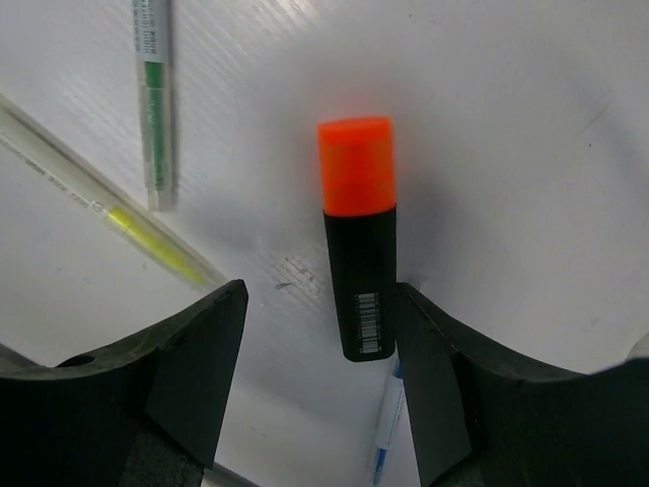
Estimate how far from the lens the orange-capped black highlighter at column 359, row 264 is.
roughly 15.5 cm
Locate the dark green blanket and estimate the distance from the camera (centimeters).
can't see any dark green blanket
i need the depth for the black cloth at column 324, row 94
not in view
